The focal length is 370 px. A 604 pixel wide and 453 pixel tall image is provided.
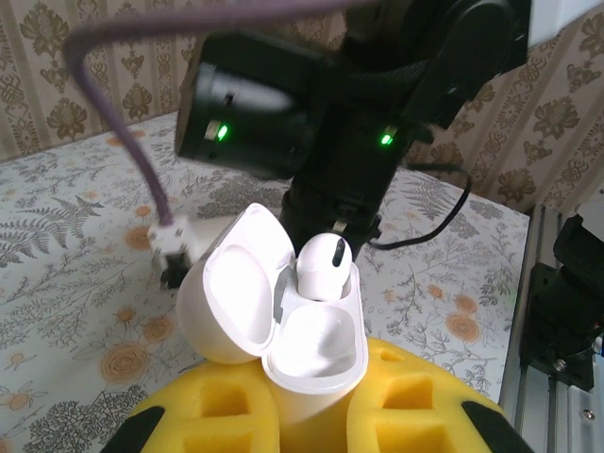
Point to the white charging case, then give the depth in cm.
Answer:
[315, 355], 7.8 cm

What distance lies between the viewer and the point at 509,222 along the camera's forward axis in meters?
0.635

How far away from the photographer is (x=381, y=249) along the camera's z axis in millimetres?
517

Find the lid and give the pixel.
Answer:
(226,284)

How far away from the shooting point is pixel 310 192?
0.690 ft

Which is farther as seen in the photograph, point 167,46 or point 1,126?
point 167,46

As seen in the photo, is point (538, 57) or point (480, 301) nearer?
point (480, 301)

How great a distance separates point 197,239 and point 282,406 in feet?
0.542

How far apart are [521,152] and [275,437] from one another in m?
0.760

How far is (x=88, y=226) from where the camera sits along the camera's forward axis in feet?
1.500

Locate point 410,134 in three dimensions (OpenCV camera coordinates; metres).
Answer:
(0.055, -0.049, 0.194)

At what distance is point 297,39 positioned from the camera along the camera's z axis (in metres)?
0.186

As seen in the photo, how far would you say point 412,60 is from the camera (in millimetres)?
161

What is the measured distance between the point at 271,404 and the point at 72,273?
1.362 ft

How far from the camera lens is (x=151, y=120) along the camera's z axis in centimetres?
71.8

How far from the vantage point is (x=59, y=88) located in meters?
0.591

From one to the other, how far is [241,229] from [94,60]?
26.92 inches

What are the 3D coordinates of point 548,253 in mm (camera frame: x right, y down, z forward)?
(385, 42, 575)

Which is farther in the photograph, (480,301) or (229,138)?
(480,301)
